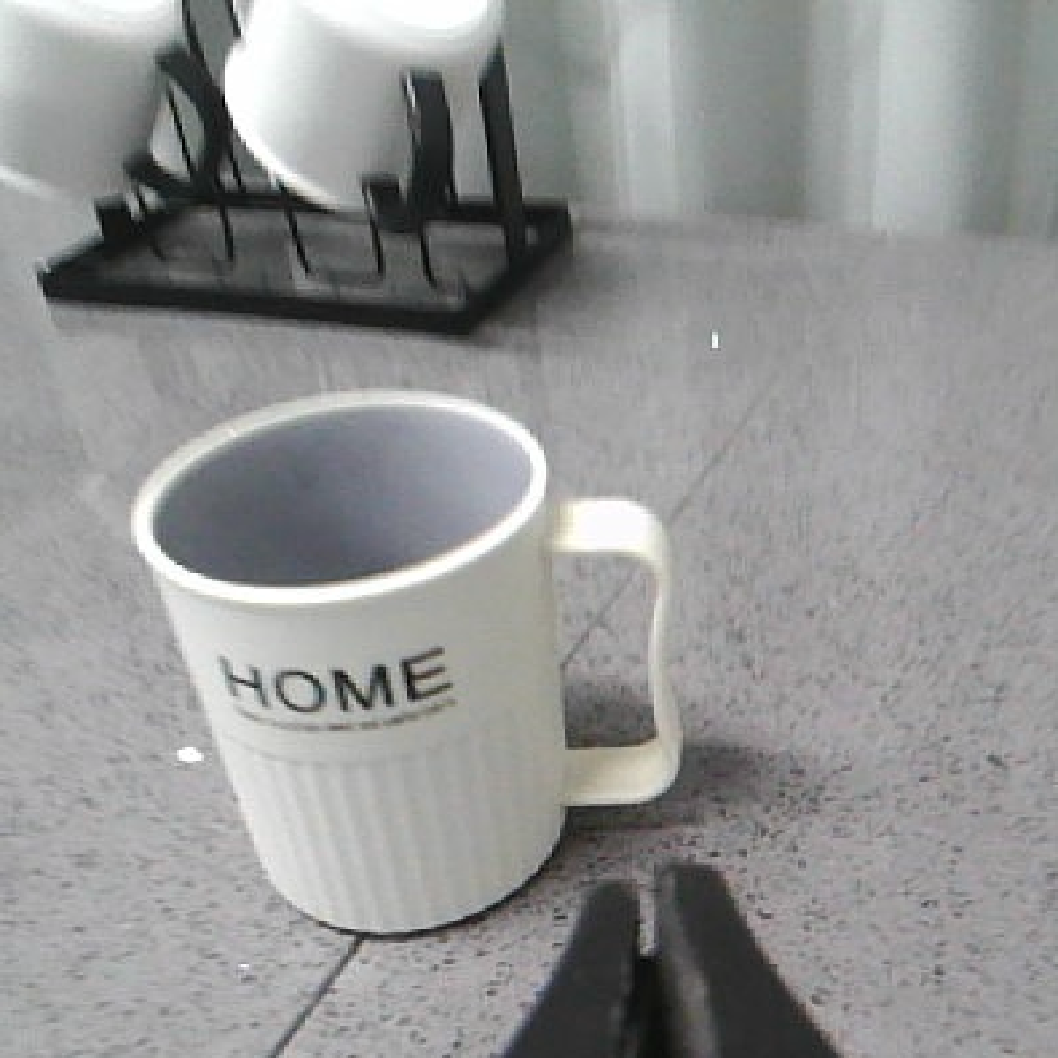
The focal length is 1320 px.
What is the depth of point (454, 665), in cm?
25.4
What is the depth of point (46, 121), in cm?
54.5
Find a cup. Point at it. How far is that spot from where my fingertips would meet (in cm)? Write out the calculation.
Where the fingertips would meet: at (666, 974), depth ≈ 11.7 cm
Cup: at (346, 547), depth ≈ 29.7 cm
Forward = object depth - fingertip depth = 29.7 - 11.7 = 18.0 cm
Right of the fingertips ≈ -6.7 cm
Down from the fingertips ≈ -4.6 cm
Distance = √(forward² + right² + down²) = √(18.0² + (-6.7)² + (-4.6)²) = 19.7 cm
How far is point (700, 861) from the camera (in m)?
0.310
